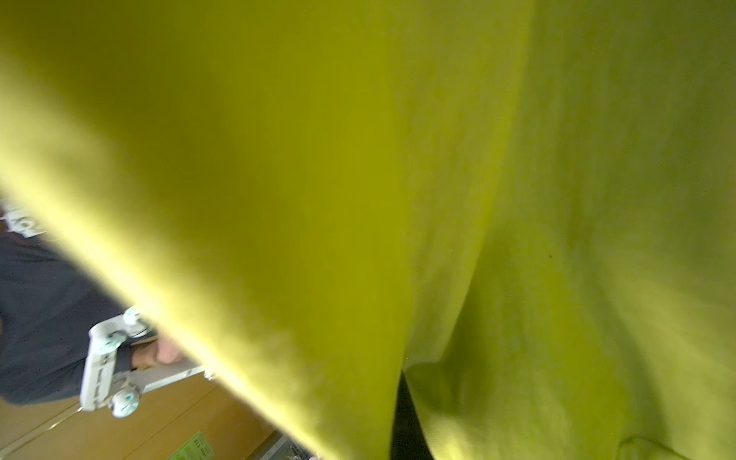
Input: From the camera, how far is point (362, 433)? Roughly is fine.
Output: 7 centimetres.
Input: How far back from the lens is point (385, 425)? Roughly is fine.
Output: I'd estimate 6 centimetres.
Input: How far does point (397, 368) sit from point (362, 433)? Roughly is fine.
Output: The distance is about 2 centimetres.
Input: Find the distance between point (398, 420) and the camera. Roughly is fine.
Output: Maybe 7 centimetres.
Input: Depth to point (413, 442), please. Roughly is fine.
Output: Somewhere near 6 centimetres.
